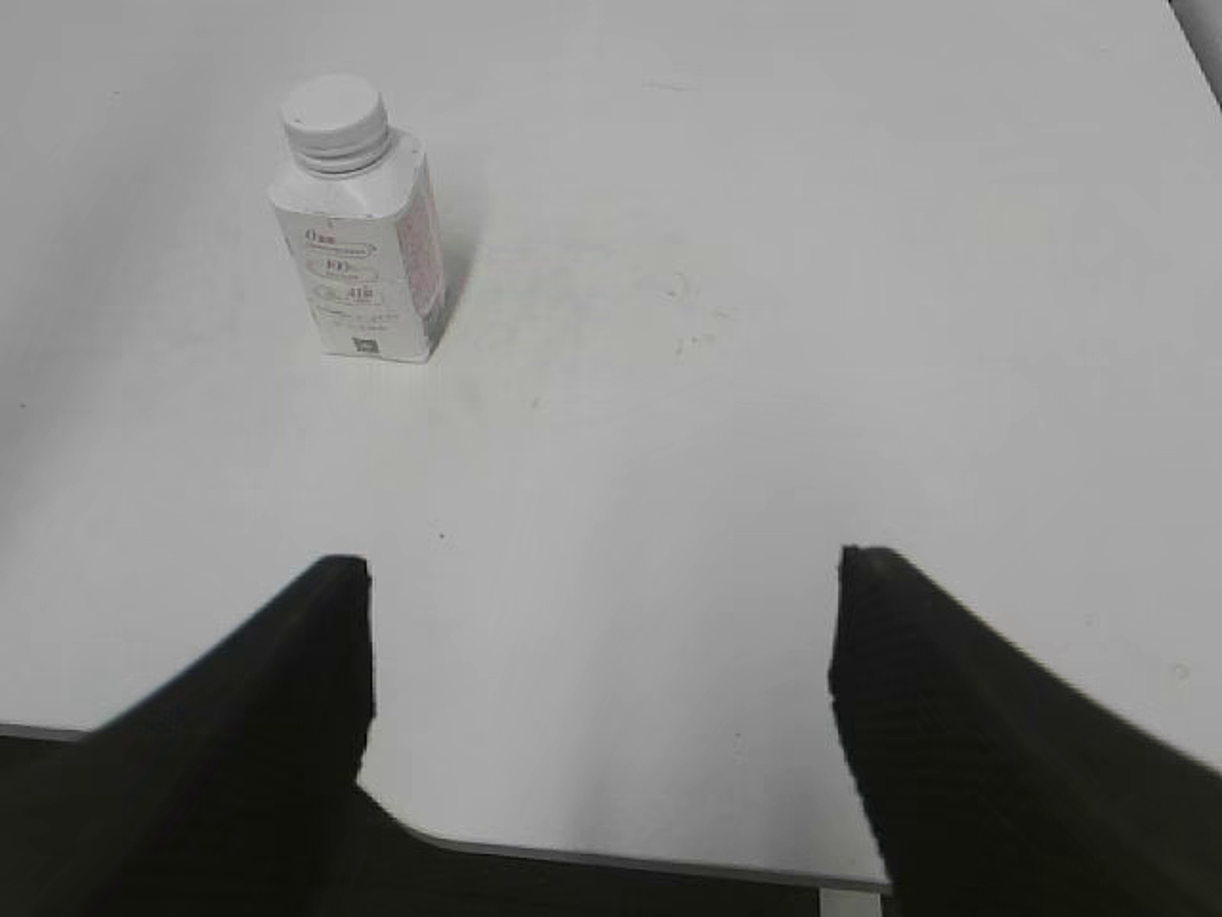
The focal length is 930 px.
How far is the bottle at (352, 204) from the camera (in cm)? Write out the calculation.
Physical span: about 12.6 cm
Edges: (327, 77), (383, 358)
Span in the image = sqrt((383 - 327)^2 + (358 - 77)^2) = 287 px
Distance = focal length * physical span / span in the image = 930 * 12.6 / 287 = 40.8 cm
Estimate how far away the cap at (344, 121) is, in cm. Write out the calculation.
Physical span: about 3.7 cm
Edges: (287, 133), (384, 114)
Span in the image = sqrt((384 - 287)^2 + (133 - 114)^2) = 99 px
Distance = focal length * physical span / span in the image = 930 * 3.7 / 99 = 34.8 cm
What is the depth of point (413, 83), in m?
0.577
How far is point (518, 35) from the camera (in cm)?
60.6
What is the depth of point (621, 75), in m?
0.578
